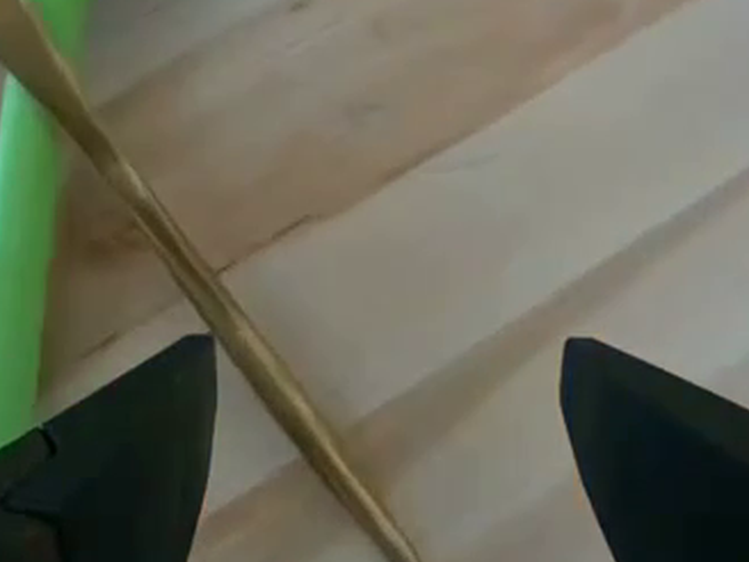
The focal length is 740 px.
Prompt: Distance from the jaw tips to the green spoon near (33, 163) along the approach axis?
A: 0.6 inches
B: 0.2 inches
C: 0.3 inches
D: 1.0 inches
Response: D

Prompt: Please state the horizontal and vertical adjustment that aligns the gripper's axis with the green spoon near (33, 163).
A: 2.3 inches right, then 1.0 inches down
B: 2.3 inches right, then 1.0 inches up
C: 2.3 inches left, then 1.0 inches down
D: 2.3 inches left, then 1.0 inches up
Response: D

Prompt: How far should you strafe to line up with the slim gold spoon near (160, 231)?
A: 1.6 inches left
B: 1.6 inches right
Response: A

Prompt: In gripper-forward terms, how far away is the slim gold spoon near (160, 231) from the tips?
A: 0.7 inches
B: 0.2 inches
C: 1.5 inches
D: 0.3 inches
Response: C

